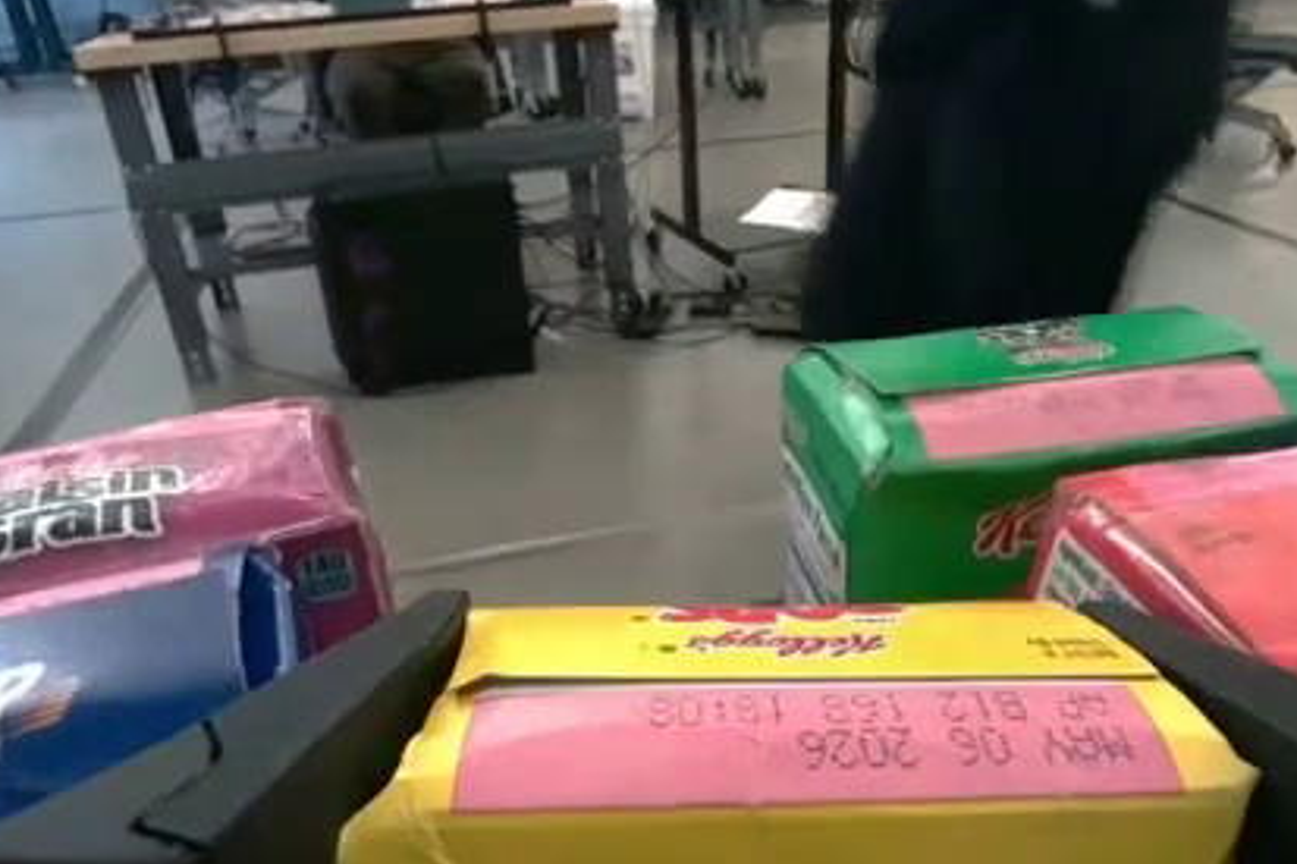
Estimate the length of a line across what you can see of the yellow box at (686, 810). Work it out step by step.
Actual size ≈ 6.2 cm
Endpoints: (362, 810), (1242, 810)
Apparent size = 1242 − 362 = 880 px
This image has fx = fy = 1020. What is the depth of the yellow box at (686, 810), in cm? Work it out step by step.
Distance = focal length × actual size ÷ apparent size = 1020 × 6.2 ÷ 880 = 7.2 cm
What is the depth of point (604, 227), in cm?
282.2
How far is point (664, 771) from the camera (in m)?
0.070
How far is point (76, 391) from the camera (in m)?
2.609
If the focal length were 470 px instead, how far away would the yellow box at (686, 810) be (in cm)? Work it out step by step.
Distance = focal length × actual size ÷ apparent size = 470 × 6.2 ÷ 880 = 3.3 cm
